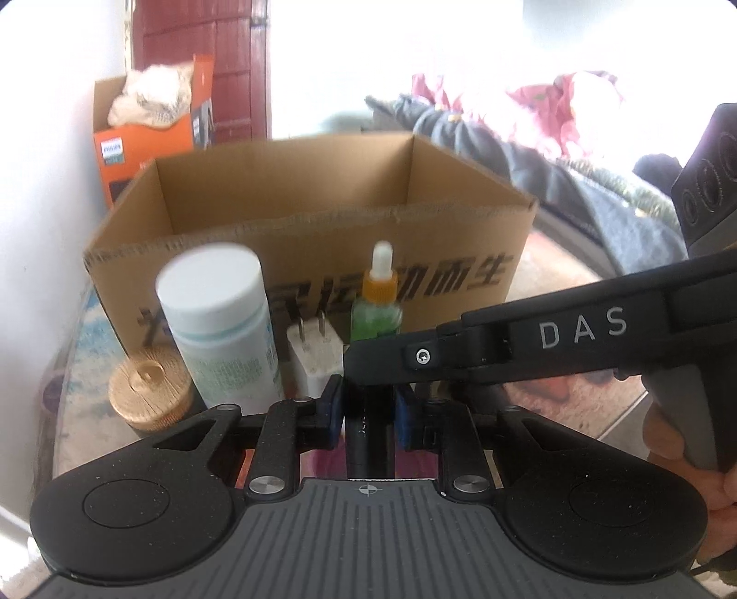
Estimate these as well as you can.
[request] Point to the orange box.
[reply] (147, 138)
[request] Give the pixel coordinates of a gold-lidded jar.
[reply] (149, 390)
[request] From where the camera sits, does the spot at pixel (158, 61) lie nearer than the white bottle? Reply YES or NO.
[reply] NO
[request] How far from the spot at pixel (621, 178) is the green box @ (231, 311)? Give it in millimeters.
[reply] Not in the image
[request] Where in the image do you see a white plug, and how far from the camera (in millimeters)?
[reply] (314, 358), 183mm
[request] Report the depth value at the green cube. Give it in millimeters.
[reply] Not in view
